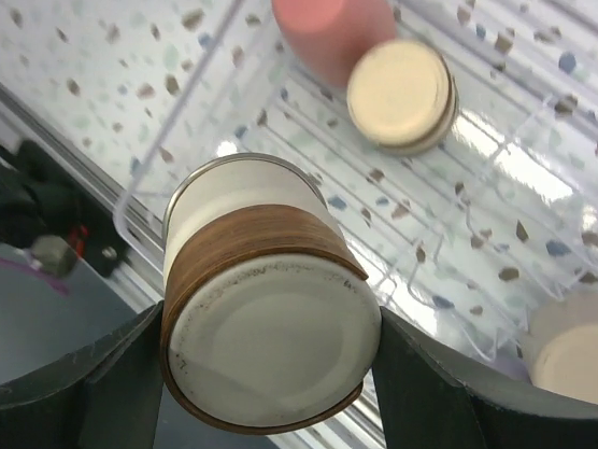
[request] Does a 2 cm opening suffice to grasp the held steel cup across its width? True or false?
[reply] false
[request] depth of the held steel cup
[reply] 12 cm
